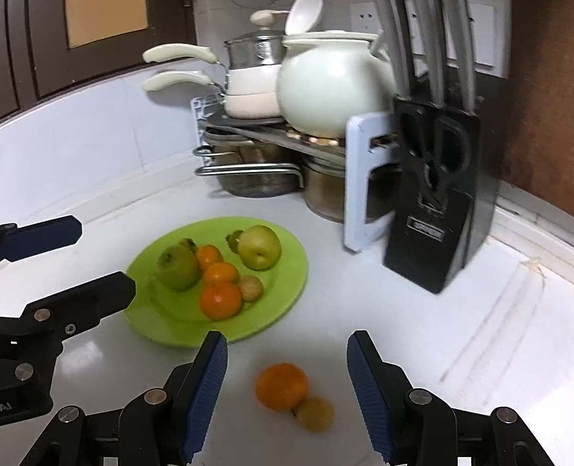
Prompt: Which has the larger depth value, the loose orange at (x=281, y=387) or the knife block at (x=432, y=212)? Reply in plain English.
Response: The knife block, I'd say.

Prompt: Which has the larger depth value, the green plate at (x=283, y=291) or the smaller yellowish fruit at (x=315, y=413)? Reply in plain English.
Response: The green plate, I'd say.

Prompt: Which has the larger depth value, the surface at (x=72, y=296) or the surface at (x=276, y=117)? Reply in plain English.
Response: The surface at (x=276, y=117), I'd say.

